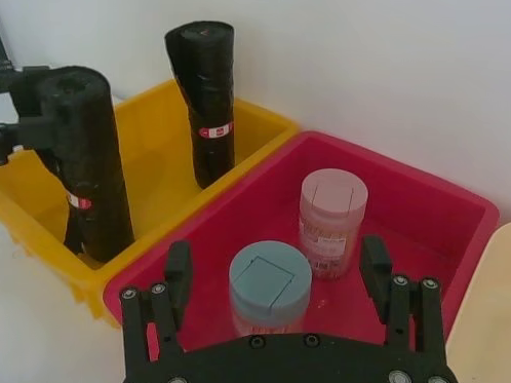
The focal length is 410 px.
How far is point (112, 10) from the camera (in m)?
0.494
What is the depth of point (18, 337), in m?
0.289
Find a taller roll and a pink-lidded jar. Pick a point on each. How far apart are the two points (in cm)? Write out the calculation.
Taller roll: at (200, 46), depth ≈ 30.9 cm
Pink-lidded jar: at (335, 195), depth ≈ 28.8 cm
Offset across the image ≈ 14.9 cm
Depth offset = 30.9 − 28.8 = 2.1 cm
Straight-line distance = √(offset across the image² + depth offset²) = √(14.9² + 2.1²) = 15.0 cm
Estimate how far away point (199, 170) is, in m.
0.393
